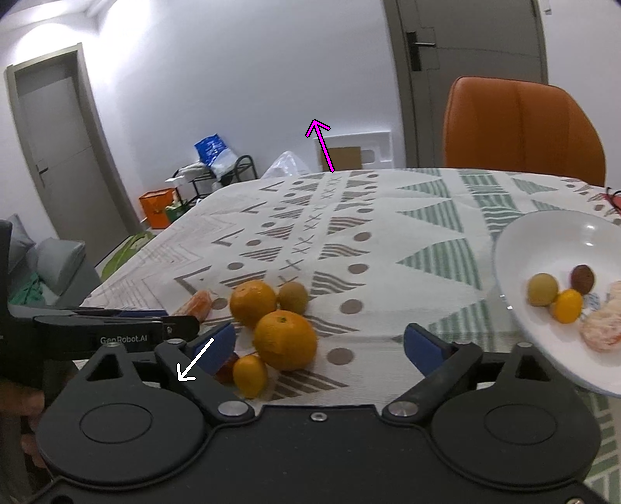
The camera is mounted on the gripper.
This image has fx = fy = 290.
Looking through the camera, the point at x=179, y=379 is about 65 mm away.
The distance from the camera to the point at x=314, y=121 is 1610 mm.
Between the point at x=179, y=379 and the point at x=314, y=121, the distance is 1761 mm.
